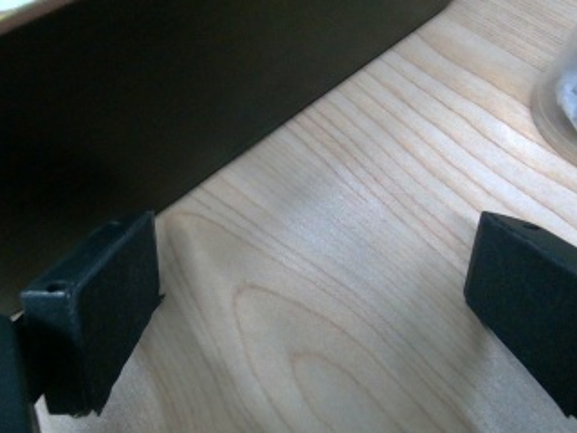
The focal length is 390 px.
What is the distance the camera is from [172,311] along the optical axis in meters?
0.099

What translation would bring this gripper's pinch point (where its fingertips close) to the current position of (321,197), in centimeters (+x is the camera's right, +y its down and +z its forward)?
(0.5, -1.2, 0.3)

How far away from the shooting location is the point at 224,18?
78mm

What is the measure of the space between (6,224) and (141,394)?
0.156 ft

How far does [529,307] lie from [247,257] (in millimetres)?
65

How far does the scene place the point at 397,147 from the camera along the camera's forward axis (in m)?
0.125

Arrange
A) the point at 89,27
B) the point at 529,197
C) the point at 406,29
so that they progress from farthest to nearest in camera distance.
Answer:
the point at 406,29 → the point at 529,197 → the point at 89,27

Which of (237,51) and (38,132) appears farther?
(237,51)

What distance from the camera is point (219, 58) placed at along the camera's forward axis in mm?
85

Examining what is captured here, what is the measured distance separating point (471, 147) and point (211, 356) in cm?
10.0

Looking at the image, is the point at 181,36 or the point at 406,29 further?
the point at 406,29

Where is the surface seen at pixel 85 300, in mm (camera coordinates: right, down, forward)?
(-31, 13, 59)

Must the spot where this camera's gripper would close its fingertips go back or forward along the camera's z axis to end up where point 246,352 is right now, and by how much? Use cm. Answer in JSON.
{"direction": "back", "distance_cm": 1.8}

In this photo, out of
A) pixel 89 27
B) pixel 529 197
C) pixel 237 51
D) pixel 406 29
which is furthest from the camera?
pixel 406 29

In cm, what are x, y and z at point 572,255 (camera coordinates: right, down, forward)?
(4.9, 0.7, 6.9)

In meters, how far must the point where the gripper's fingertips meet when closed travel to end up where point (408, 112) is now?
0.057

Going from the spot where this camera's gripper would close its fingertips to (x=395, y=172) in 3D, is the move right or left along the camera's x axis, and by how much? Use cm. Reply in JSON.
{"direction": "right", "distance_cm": 2.8}

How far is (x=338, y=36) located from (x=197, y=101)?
5.0 centimetres

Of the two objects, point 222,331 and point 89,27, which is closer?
point 89,27

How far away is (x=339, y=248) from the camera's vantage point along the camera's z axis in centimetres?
10.8

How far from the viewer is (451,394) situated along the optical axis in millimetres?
92

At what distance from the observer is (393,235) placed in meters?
0.111

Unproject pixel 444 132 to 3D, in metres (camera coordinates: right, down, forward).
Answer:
(0.050, -0.027, 0.128)

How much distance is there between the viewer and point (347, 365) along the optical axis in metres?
0.094

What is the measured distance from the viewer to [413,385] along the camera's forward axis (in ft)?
0.305

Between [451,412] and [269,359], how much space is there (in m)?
0.043

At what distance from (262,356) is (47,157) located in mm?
63
